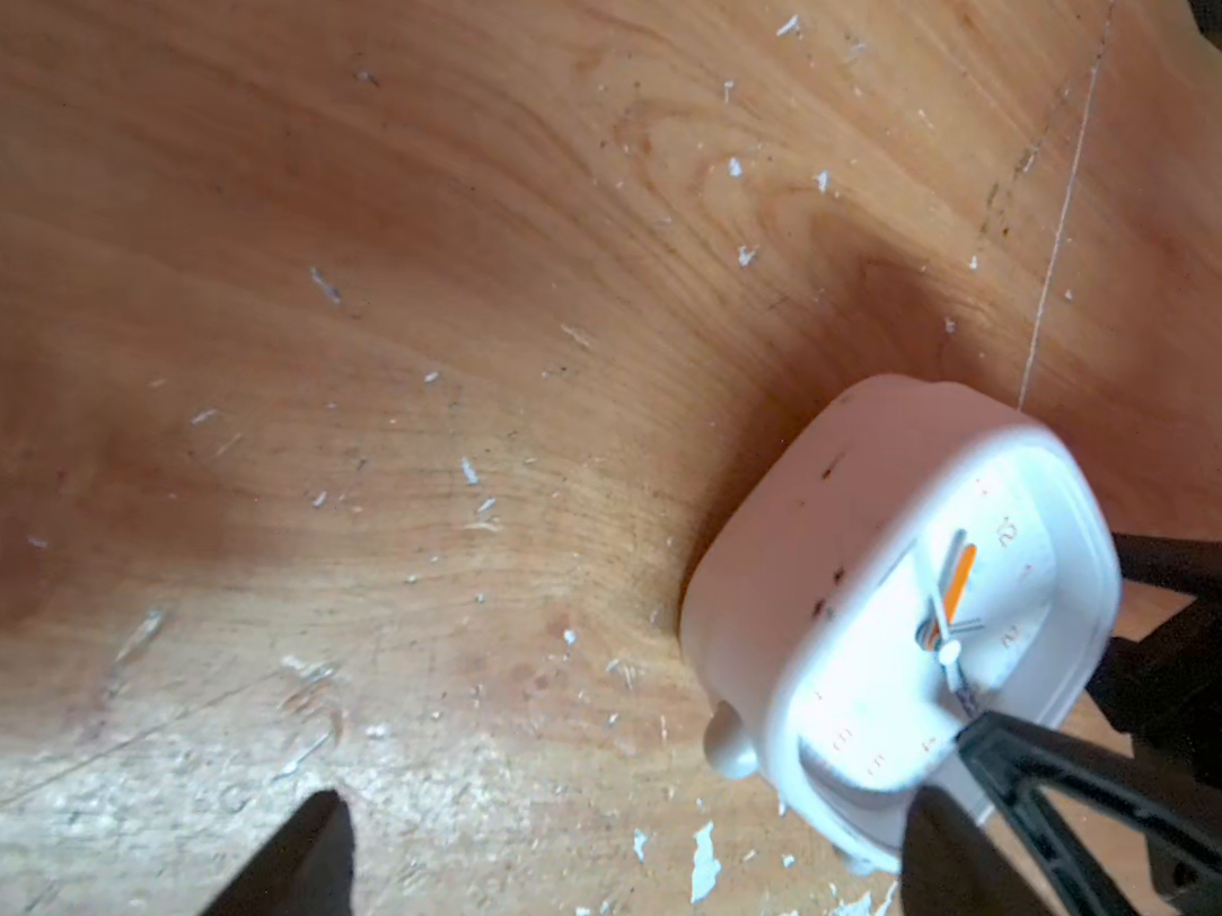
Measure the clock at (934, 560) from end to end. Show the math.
Physical span ≈ 8.7 cm
Edges: (778, 789), (1031, 421)
Span in pixels = √((1031 - 778)² + (789 - 421)²) = 447 px
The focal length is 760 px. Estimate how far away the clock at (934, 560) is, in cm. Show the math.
Distance from the camera = focal length × physical span / span in pixels = 760 × 8.7 / 447 = 14.8 cm
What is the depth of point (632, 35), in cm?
14.2
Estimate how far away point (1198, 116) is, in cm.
27.4
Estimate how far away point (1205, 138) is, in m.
0.28
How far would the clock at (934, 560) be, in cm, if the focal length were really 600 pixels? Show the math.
Distance from the camera = focal length × physical span / span in pixels = 600 × 8.7 / 447 = 11.7 cm
